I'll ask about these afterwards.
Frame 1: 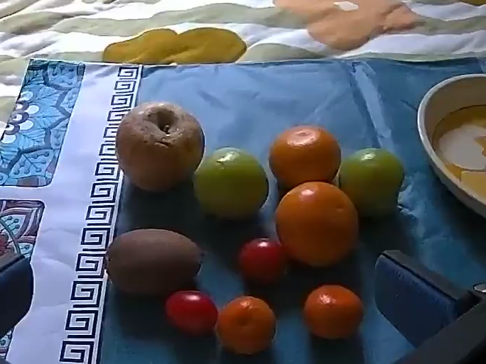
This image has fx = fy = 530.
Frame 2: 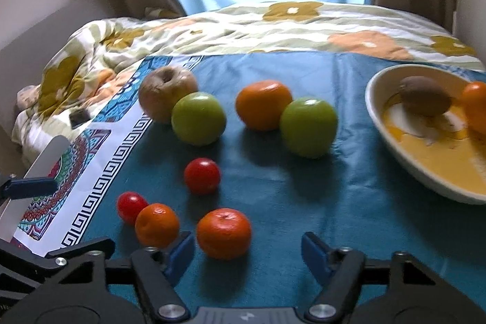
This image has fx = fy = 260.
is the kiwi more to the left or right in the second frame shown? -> Right.
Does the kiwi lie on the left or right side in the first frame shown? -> Left.
